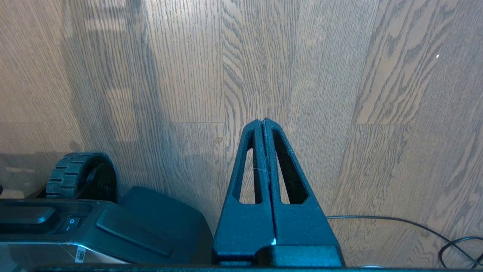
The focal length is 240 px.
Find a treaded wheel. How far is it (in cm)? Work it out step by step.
Location: (71, 176)
Edge pixels: (61, 158), (84, 186)
Span in pixels = sqrt((84 - 61)^2 + (186 - 158)^2) = 36 px
Real span ≈ 6.8 cm
Distance from the camera = focal length * real span / span in pixels = 240 * 6.8 / 36 = 45.3 cm
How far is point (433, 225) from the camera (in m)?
0.598
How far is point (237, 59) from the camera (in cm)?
42.5
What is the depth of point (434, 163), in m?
0.512
